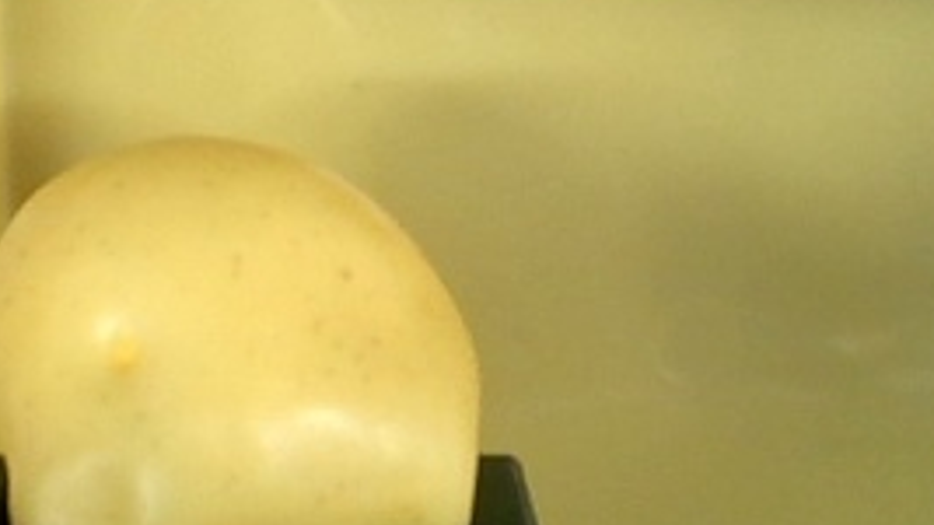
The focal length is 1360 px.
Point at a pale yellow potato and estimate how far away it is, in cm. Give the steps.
Position in the image: (232, 372)
Edge pixels: (12, 517), (467, 517)
Size in pixels = 467 − 12 = 455 px
Real size ≈ 4.5 cm
Depth = focal length × real size ÷ size in pixels = 1360 × 4.5 ÷ 455 = 13.5 cm
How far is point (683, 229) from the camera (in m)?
0.225
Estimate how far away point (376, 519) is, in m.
0.130
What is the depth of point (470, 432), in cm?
14.1
